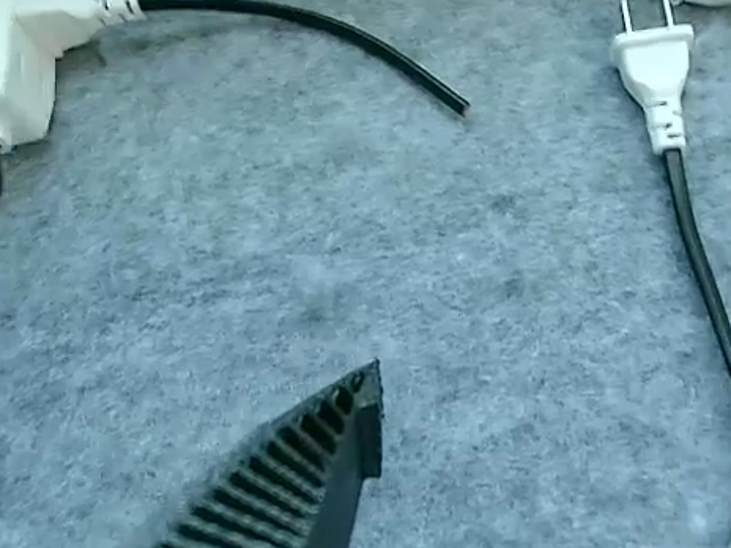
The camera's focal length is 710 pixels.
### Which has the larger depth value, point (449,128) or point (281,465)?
point (449,128)

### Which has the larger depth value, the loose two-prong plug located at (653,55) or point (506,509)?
the loose two-prong plug located at (653,55)

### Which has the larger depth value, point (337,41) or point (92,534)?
point (337,41)

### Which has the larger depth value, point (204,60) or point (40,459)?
point (204,60)

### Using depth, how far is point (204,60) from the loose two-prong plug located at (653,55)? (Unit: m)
~0.150 metres

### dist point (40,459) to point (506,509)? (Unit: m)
~0.134 metres

